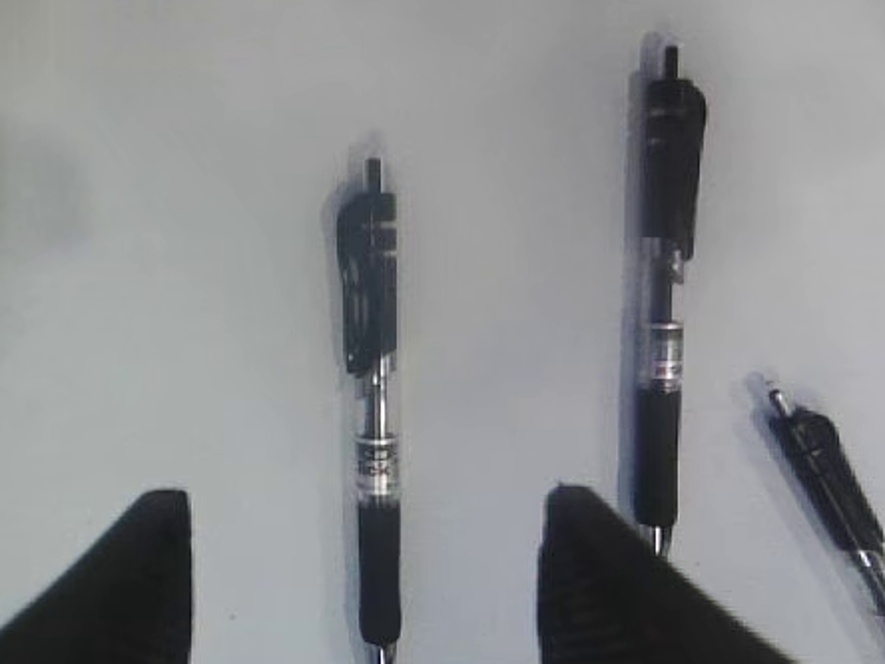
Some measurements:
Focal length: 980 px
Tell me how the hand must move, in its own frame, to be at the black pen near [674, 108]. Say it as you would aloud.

eighty-three millimetres right, twenty-six millimetres up and one hundred sixty-two millimetres forward

